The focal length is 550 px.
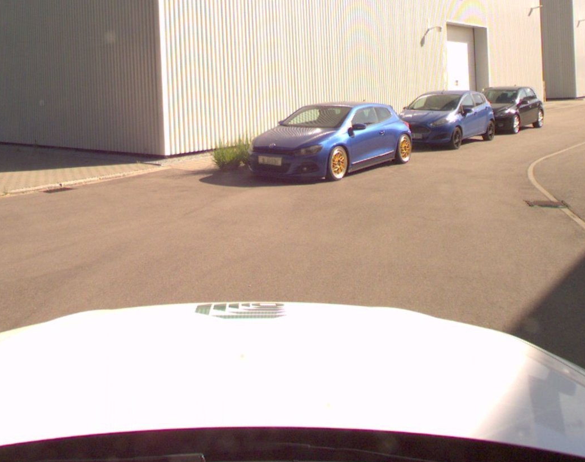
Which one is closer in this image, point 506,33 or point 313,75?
point 313,75

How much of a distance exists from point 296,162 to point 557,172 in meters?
4.73

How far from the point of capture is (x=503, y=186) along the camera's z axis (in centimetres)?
936

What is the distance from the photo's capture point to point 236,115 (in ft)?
47.7

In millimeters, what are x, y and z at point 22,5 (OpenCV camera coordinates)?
(-8977, -7154, 16161)

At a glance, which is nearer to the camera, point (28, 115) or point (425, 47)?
point (28, 115)

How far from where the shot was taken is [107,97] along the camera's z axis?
45.7ft

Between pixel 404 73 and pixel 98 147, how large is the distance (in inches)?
497

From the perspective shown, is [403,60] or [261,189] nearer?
[261,189]

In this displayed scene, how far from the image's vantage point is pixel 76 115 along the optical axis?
15.1 metres

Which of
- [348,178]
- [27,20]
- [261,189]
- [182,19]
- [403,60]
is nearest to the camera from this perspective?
[261,189]

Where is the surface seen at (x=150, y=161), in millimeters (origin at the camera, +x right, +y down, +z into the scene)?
(-3404, -1565, 12695)

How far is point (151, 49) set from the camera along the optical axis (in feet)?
41.0

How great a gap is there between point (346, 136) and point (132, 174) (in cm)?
447

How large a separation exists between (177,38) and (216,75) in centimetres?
160

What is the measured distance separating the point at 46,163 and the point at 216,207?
777 cm

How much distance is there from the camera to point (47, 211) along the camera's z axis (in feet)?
24.6

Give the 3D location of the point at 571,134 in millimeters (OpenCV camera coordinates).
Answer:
(8452, -2988, 17564)

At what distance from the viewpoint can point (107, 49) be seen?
1354 cm

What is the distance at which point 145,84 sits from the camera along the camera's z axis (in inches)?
505

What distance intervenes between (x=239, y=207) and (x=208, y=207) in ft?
1.41

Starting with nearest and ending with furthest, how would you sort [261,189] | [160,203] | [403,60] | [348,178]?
[160,203]
[261,189]
[348,178]
[403,60]

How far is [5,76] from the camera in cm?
1764
